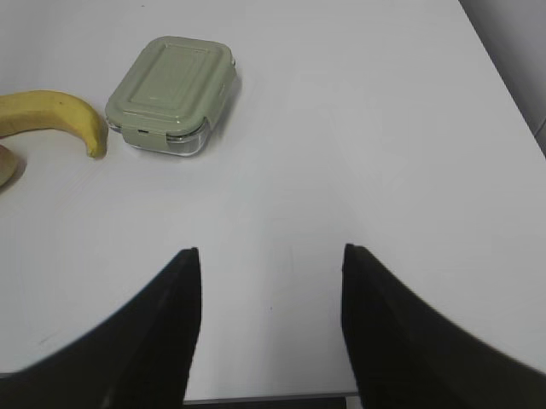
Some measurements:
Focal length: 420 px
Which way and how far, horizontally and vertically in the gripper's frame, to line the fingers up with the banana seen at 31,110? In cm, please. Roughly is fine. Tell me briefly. Go 24 cm to the left and 3 cm down.
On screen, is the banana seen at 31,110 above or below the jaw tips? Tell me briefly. In the picture, the banana seen at 31,110 is above the jaw tips.
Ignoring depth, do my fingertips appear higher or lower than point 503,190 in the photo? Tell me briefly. The fingertips are lower in the photo.
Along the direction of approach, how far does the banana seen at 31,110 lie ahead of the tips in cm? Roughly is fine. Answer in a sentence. Counting only the direction the gripper points, the banana seen at 31,110 is ahead of the jaw tips by 34 cm.
